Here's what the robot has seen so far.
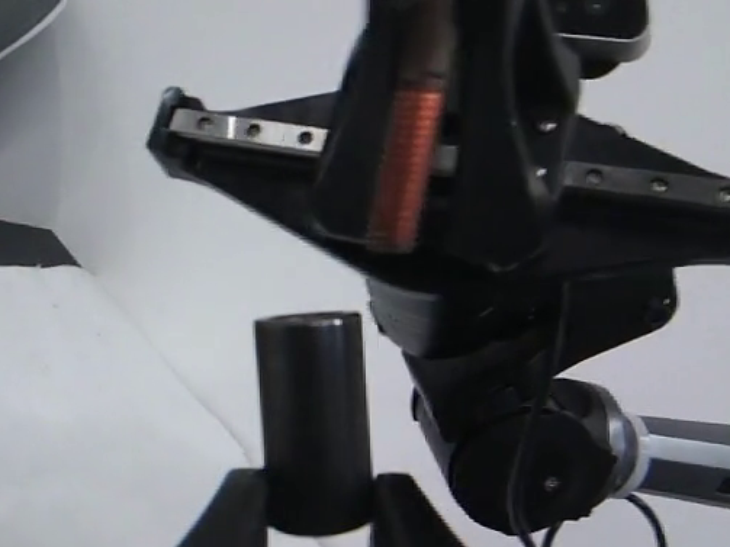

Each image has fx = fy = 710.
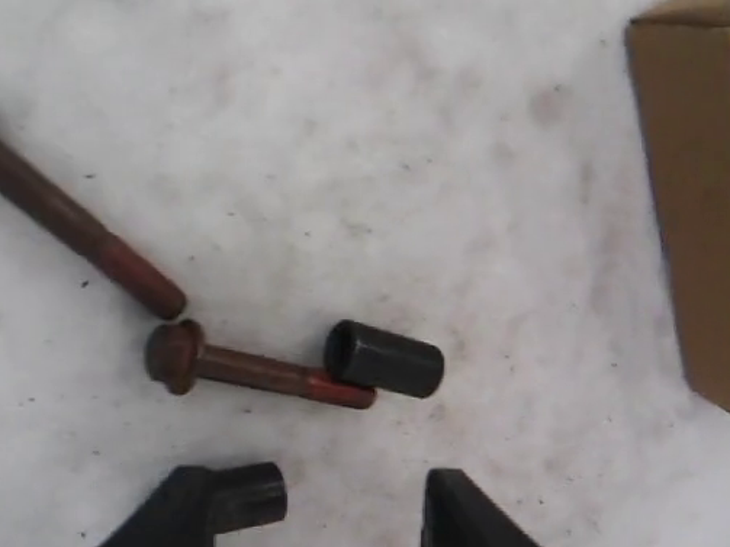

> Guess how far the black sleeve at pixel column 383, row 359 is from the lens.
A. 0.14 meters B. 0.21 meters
B
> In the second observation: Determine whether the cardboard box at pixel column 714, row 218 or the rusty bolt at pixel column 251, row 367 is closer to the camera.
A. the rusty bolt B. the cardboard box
A
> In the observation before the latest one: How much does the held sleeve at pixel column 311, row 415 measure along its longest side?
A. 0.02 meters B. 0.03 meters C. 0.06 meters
B
